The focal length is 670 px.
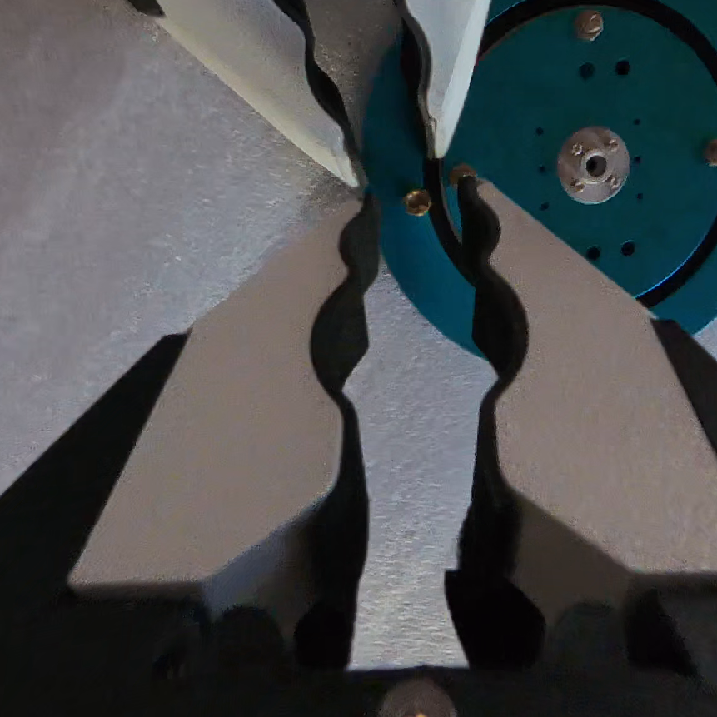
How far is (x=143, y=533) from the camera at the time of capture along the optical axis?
7.4 cm

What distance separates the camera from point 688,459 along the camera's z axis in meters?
0.075

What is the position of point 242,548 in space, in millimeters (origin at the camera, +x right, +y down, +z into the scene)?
(-11, 18, 72)

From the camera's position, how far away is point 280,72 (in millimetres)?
127

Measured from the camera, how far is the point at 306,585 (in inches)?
3.06

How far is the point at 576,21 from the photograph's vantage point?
154mm

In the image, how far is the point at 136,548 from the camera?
0.073m

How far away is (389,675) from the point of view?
0.058 meters

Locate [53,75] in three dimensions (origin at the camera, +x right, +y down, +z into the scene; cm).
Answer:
(-7.5, -7.2, 16.7)

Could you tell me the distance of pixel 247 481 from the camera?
78mm

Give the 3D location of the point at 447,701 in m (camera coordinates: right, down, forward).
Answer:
(0.007, 0.026, 0.056)

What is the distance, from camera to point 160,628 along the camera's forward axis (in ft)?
0.219
